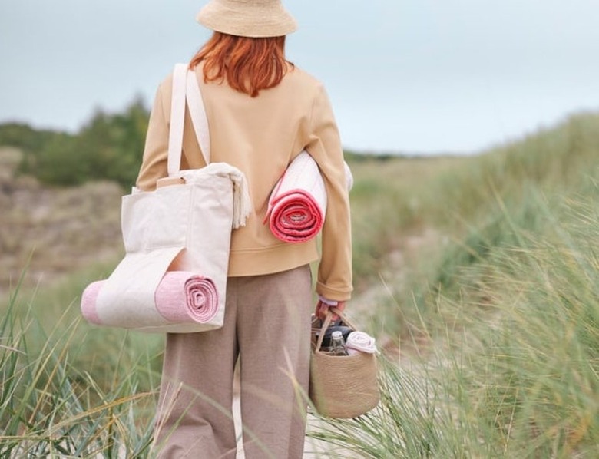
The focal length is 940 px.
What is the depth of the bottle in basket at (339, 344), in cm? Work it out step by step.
Endpoints: (334, 331), (340, 356)
Actual size: about 9.4 cm
Size in the image = sqrt((340 - 334)^2 + (356 - 331)^2) = 26 px
Depth = focal length * actual size / size in the image = 940 * 9.4 / 26 = 339.8 cm
